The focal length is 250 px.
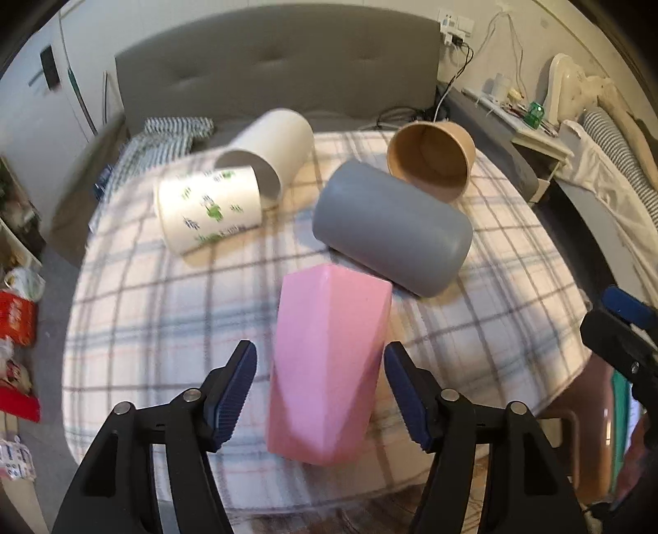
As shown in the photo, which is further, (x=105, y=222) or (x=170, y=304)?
(x=105, y=222)

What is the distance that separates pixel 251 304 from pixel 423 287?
12.3 cm

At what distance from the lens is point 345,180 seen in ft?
0.51

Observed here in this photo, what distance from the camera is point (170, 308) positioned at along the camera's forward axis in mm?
179

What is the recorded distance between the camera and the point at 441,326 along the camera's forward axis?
0.17 meters

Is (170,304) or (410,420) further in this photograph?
(170,304)

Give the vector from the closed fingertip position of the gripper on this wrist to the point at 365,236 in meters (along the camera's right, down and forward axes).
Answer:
(0.030, -0.064, 0.029)

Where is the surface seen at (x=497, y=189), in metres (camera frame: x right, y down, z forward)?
(0.246, -0.127, 0.270)

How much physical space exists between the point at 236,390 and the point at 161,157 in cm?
72.3

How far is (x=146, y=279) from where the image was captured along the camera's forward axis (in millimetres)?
192

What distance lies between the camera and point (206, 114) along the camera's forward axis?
662mm

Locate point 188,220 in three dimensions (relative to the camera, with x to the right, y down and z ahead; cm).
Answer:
(-9.6, -4.5, 16.5)

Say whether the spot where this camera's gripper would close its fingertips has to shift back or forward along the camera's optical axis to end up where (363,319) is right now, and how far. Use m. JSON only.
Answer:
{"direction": "back", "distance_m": 0.028}

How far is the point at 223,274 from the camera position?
0.642 feet

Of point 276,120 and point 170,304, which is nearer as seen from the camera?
point 170,304

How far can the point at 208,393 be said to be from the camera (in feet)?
0.24

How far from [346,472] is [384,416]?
1.77 inches

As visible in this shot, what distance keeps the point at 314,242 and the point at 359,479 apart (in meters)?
0.18

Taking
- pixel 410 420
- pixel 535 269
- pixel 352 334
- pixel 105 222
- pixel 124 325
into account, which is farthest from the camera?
pixel 105 222

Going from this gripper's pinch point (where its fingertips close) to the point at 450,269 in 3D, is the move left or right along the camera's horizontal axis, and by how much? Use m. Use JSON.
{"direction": "right", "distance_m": 0.082}

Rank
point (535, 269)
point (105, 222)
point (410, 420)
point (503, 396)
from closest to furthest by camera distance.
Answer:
point (410, 420) < point (503, 396) < point (535, 269) < point (105, 222)

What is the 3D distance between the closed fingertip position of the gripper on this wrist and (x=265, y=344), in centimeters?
5.3

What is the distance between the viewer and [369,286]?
4.34 inches

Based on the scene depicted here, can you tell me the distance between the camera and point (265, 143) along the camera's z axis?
18.6cm

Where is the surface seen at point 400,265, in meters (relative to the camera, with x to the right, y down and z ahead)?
(0.053, -0.010, 0.158)

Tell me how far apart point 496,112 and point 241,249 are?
3.469ft

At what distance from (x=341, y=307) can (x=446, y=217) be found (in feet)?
0.33
